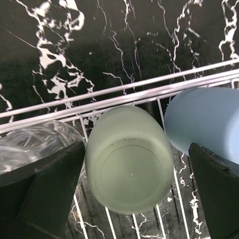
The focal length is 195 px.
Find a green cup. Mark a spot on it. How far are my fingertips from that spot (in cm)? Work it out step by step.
Where the fingertips would meet: at (136, 146), depth: about 14.9 cm
Green cup: at (130, 172), depth: about 11.4 cm
Forward = object depth - fingertip depth = 11.4 - 14.9 = -3.5 cm
Right of the fingertips: about -0.3 cm
Down from the fingertips: about 1.0 cm
Straight-line distance = sqrt(forward^2 + right^2 + down^2) = sqrt((-3.5)^2 + (-0.3)^2 + 1.0^2) = 3.7 cm
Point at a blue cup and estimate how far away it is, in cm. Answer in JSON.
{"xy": [232, 129], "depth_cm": 11.9}
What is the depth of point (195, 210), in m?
0.268
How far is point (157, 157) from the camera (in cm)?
11.4
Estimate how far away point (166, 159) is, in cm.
11.7
